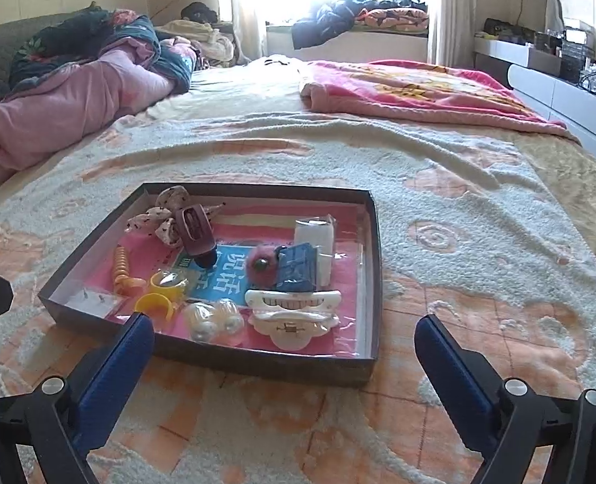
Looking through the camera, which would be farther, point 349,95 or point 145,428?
point 349,95

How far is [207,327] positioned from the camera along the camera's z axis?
225mm

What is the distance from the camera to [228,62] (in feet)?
6.749

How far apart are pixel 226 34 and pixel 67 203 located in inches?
87.89

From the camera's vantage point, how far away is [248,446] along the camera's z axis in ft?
0.594

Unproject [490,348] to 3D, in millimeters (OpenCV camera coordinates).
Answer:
(160, 90, 227)

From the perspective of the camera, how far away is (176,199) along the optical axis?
0.383 m

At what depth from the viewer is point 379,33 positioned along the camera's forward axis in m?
2.258

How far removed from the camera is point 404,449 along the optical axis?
0.172 metres

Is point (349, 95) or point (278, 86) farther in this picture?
point (278, 86)

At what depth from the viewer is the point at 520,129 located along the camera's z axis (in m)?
0.659

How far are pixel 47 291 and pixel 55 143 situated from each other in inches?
26.48

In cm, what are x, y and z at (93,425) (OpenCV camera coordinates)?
(-5.1, 4.8, 6.1)

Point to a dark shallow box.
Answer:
[372, 251]

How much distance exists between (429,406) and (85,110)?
0.985m

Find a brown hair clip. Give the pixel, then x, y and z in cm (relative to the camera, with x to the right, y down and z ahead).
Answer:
(195,231), at (-10.6, -1.1, 32.7)

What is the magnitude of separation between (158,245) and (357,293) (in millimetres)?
226

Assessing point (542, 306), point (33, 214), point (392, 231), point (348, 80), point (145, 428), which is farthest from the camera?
point (348, 80)

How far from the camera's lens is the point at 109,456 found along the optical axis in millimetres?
156
